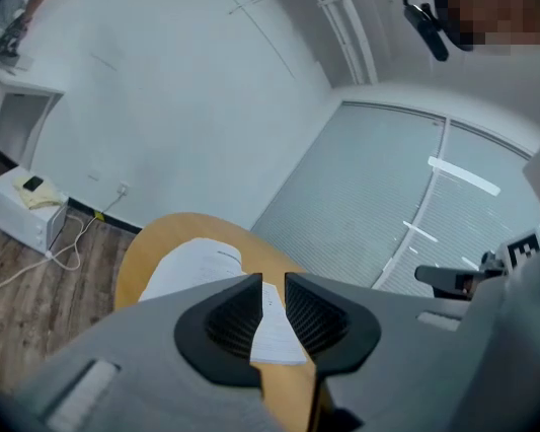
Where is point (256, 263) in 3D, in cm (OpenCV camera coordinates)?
(-5.3, 19.1, 60.9)

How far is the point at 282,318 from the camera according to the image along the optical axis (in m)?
0.35

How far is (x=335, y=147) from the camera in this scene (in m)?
1.29

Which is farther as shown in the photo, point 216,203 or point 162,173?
point 216,203

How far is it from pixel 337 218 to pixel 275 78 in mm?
1423

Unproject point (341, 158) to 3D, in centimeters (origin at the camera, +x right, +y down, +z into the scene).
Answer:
(63.7, -49.7, 121.3)

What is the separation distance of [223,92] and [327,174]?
1.13m

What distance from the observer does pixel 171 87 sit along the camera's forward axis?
0.77 metres

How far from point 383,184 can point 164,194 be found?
1.72m

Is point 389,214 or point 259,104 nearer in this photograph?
point 389,214

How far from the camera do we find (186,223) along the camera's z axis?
491 mm

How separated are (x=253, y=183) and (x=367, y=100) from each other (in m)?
1.52

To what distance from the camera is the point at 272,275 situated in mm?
604

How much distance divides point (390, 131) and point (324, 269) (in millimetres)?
1282

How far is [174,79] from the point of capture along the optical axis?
74.9cm

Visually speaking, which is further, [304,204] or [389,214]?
[304,204]

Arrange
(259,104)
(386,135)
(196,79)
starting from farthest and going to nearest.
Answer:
(259,104), (386,135), (196,79)

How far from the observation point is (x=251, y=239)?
839 millimetres

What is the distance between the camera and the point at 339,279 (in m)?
0.92

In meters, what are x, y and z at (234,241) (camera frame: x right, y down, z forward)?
(-0.152, 0.112, 0.649)

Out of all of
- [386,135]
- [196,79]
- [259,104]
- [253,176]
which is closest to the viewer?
[196,79]

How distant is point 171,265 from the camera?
26.8cm

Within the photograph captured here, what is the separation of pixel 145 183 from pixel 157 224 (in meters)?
0.98
